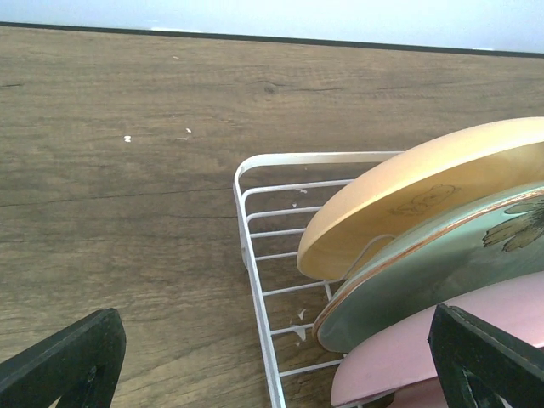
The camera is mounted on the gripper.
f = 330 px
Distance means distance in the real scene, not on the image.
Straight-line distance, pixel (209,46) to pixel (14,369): 17.2 inches.
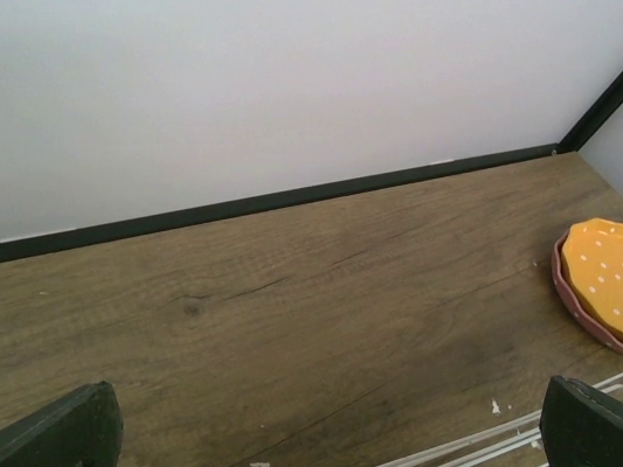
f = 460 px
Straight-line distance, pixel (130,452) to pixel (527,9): 23.5 inches.
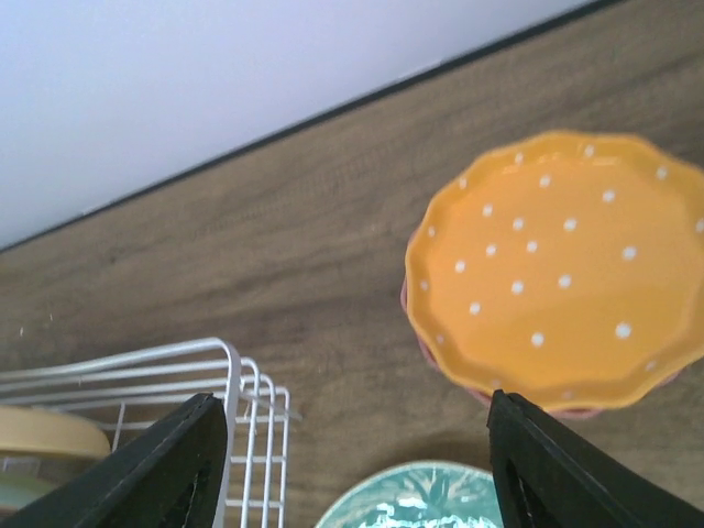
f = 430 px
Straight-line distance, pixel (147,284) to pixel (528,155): 17.2 inches.
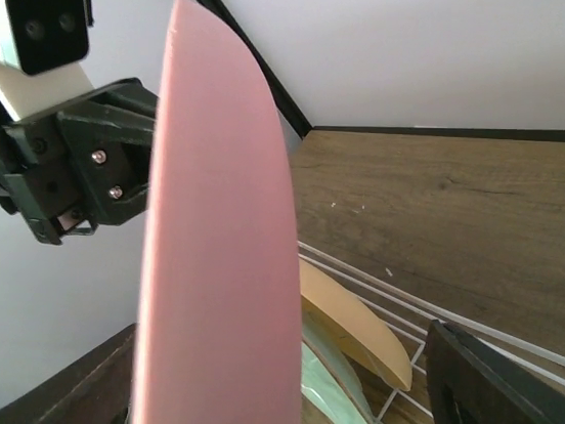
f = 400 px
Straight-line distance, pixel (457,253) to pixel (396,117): 12.7 inches.
